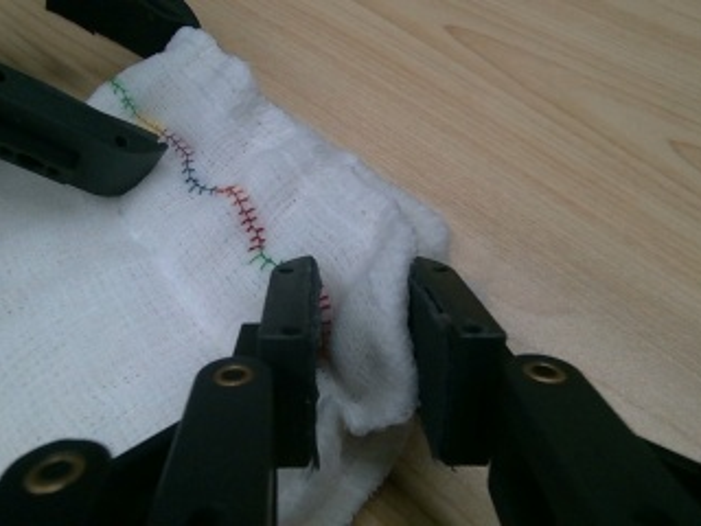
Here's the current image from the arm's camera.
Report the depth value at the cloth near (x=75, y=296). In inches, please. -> Approx. 3.6 inches.
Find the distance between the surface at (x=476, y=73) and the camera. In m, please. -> Approx. 0.151 metres.
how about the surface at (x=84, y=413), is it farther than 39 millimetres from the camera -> Yep.
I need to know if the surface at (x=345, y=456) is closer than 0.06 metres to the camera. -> Nope.
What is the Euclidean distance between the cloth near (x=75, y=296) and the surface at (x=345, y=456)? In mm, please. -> Approx. 60 millimetres.
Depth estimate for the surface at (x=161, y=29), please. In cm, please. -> Approx. 13.7 centimetres.
